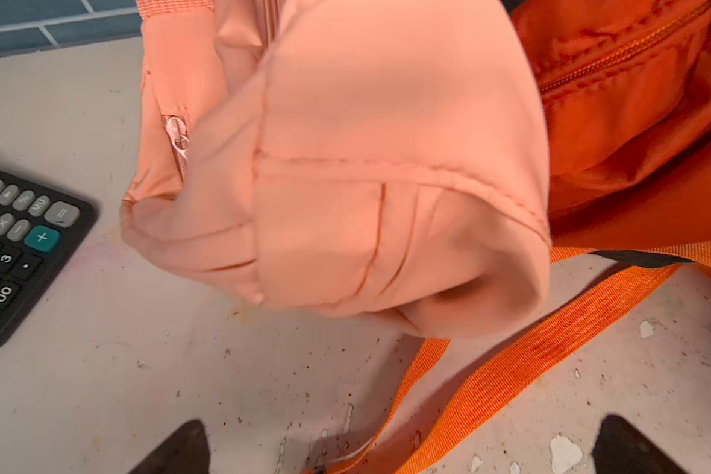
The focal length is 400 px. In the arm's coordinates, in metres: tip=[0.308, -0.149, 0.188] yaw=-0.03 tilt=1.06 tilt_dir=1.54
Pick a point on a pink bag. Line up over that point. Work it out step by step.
Pink bag: at (340, 186)
Spot straight below the gripper: (400, 459)
Gap right in the picture: about -0.014 m
Gap up in the picture: about 0.037 m
Picture right, in the arm's axes = (cos(yaw), sin(yaw)) = (cos(-0.03), sin(-0.03)) = (1.000, -0.030)
Picture up, in the arm's axes = (-sin(yaw), cos(yaw)) = (0.030, 1.000)
Move = gap right * picture right + gap up * picture up = -0.014 * (1.000, -0.030) + 0.037 * (0.030, 1.000) = (-0.013, 0.037) m
New position = tip + move = (0.308, -0.149) + (-0.013, 0.037) = (0.295, -0.112) m
Length of the move = sqrt((-0.013)^2 + 0.037^2) = 0.039 m
Lined up already (within 0.02 m)? 0.039 >= 0.02, so no
